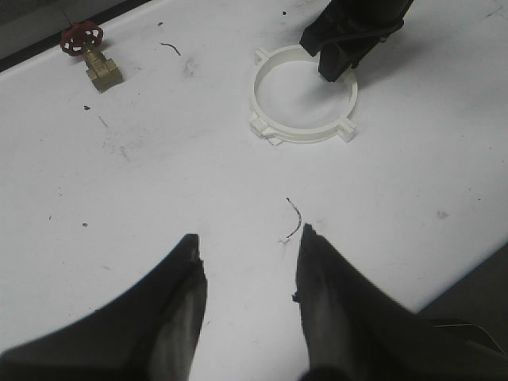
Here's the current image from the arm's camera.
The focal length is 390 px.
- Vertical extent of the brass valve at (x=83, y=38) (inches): 1.8
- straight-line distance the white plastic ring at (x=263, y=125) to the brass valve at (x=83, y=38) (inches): 9.3
